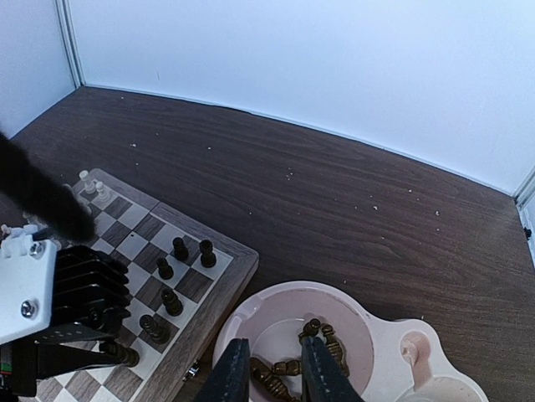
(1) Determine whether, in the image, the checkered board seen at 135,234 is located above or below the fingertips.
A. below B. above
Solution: B
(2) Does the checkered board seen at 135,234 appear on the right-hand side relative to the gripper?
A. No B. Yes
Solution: A
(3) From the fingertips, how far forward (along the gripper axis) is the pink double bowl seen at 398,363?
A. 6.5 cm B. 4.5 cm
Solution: A
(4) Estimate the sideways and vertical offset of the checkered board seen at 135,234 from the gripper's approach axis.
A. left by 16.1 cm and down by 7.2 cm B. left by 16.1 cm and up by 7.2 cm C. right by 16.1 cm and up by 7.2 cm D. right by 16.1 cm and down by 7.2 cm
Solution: A
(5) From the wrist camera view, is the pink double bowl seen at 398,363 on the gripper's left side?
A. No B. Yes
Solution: A
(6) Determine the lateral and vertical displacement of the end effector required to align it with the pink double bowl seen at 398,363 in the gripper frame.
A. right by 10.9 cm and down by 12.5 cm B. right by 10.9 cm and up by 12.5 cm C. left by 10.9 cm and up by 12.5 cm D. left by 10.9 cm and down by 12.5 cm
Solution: A
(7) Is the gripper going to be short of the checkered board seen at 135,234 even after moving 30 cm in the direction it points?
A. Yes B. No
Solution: B
